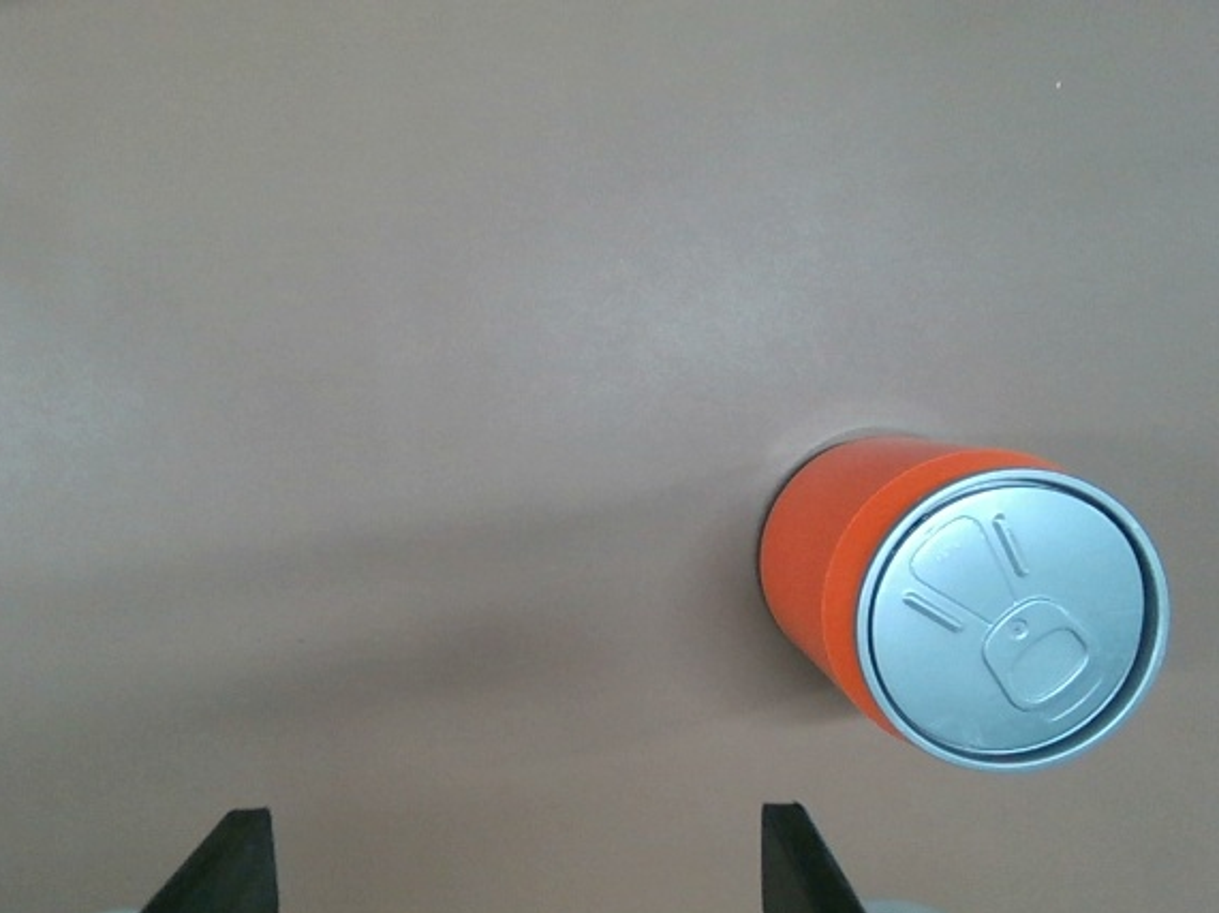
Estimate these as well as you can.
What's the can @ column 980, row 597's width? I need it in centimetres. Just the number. 16.3
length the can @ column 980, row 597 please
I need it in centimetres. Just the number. 24.6
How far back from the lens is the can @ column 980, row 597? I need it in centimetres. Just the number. 43.2
